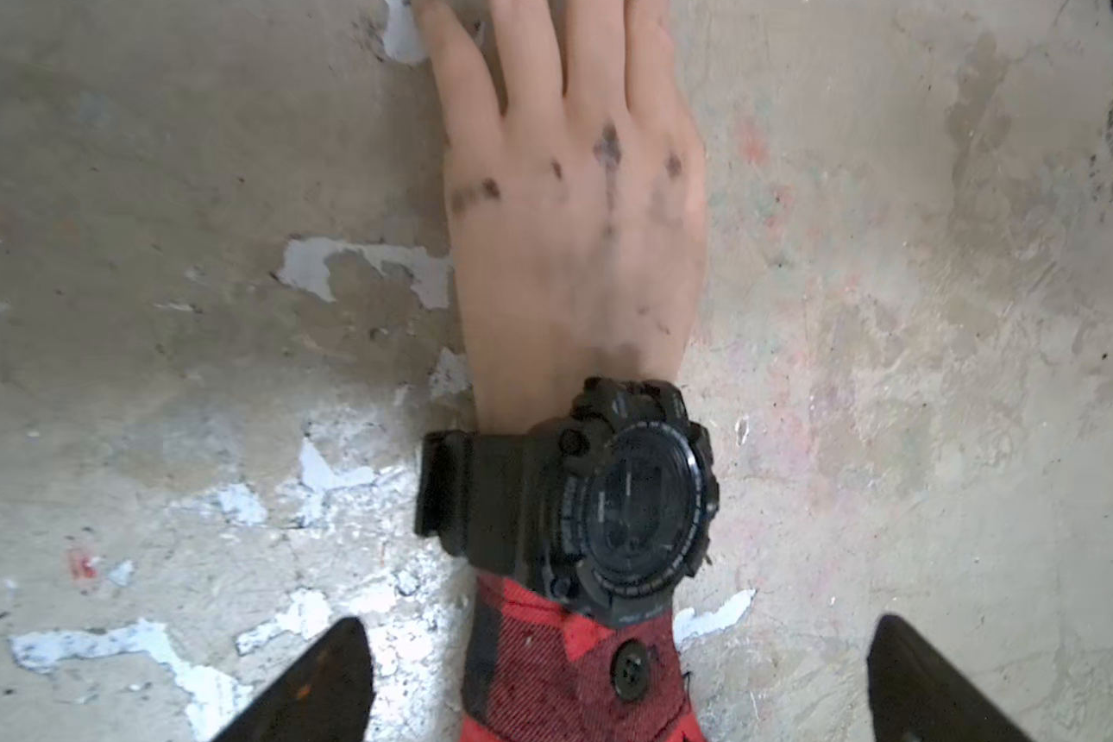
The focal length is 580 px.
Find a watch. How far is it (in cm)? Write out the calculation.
Location: (613, 506)
Edge pixels: (417, 491), (718, 509)
Size in the image = √((718 − 417)² + (509 − 491)²) = 302 px
Physical size ≈ 7.5 cm
Depth = focal length × physical size ÷ size in the image = 580 × 7.5 ÷ 302 = 14.4 cm
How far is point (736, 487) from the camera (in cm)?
22.7
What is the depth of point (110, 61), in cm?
14.6
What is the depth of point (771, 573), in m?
0.235
